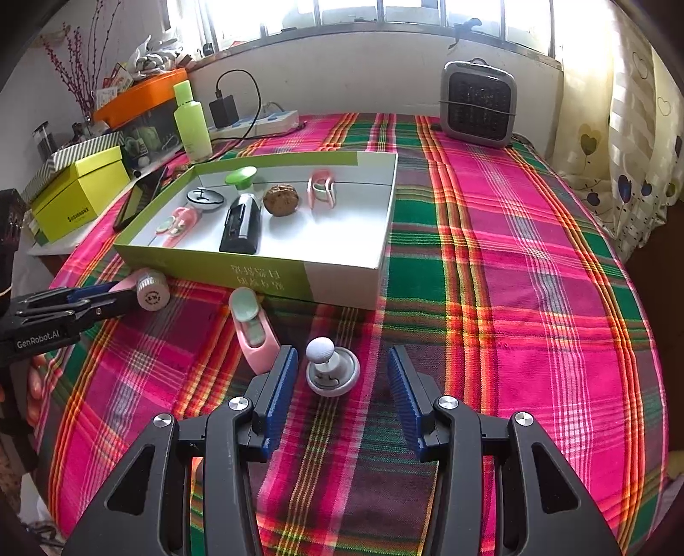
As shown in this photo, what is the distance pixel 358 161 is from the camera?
0.225 meters

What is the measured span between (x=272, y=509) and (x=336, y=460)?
0.040m

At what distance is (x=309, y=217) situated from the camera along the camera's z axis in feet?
0.707

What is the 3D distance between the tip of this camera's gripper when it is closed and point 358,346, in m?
0.014

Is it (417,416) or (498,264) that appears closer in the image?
(417,416)

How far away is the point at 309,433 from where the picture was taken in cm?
11.1

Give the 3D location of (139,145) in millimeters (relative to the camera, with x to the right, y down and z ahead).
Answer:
(-504, -358, 445)

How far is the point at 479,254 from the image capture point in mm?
172

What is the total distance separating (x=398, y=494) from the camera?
0.088 metres

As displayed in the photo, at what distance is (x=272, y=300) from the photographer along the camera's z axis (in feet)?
0.536

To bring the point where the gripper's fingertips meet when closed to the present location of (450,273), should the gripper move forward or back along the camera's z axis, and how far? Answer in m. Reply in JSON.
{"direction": "forward", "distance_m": 0.035}

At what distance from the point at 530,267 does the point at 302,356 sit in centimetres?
17.3

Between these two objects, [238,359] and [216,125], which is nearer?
[238,359]

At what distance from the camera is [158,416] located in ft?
0.207

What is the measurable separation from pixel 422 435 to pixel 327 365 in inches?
2.15

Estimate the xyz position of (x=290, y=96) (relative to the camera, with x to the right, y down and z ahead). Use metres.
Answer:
(-0.119, -0.463, 0.507)

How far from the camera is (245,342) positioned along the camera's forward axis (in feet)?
0.405

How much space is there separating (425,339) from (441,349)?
0.011m

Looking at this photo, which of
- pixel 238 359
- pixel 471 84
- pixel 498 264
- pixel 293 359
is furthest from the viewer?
pixel 471 84

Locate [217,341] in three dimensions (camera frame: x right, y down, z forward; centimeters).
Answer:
(-7.6, 3.3, 14.8)

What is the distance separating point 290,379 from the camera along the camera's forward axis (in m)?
0.101

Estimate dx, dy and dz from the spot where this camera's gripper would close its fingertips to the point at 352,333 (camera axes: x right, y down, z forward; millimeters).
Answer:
(6, -11, 15)

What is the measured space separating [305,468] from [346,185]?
9.13 inches

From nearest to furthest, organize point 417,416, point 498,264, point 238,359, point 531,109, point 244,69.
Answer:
point 417,416, point 238,359, point 498,264, point 531,109, point 244,69

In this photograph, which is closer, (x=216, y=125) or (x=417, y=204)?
(x=417, y=204)

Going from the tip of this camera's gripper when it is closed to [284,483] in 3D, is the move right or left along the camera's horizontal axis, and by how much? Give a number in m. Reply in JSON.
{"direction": "left", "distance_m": 0.027}

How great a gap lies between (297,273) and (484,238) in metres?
0.146
